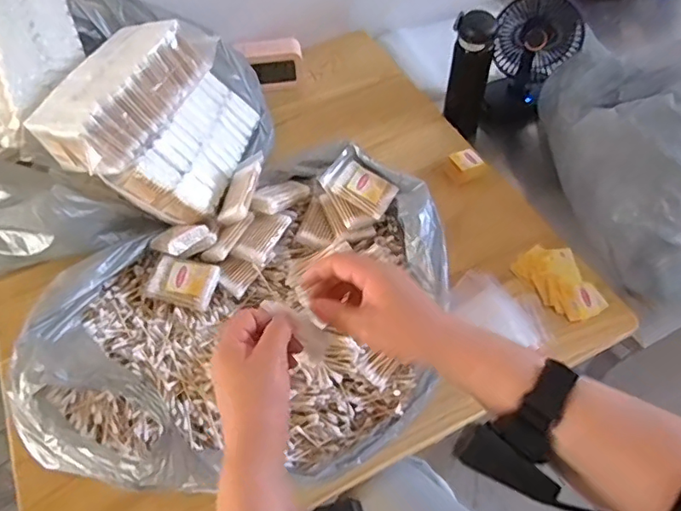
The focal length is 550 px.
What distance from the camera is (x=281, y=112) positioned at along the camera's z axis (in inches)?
39.98

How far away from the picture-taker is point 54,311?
590mm

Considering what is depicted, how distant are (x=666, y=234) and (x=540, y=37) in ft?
1.43

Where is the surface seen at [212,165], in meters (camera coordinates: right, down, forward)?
(-0.165, -0.115, 0.703)

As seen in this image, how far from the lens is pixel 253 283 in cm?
68.5

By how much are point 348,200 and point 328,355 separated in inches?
7.70

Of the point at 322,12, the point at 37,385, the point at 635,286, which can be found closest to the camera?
the point at 37,385

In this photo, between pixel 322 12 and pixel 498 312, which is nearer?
pixel 498 312

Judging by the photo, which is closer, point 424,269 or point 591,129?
point 424,269

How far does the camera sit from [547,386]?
39.7cm

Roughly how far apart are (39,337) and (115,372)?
0.370 ft

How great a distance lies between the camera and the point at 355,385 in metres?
0.63

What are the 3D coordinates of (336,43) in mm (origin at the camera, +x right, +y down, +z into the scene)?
(-9, -400, 1033)

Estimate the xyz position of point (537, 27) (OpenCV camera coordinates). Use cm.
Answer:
(33.4, -38.7, 94.1)

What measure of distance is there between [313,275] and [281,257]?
0.804ft

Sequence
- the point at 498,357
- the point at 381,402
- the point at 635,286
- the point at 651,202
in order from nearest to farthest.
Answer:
the point at 498,357 < the point at 381,402 < the point at 651,202 < the point at 635,286

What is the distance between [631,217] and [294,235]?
442mm

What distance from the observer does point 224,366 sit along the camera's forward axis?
41.0cm

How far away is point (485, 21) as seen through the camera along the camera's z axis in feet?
2.77

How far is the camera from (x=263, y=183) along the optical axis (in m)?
0.72

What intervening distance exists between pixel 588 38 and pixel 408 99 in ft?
1.02

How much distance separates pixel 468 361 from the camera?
1.348 feet
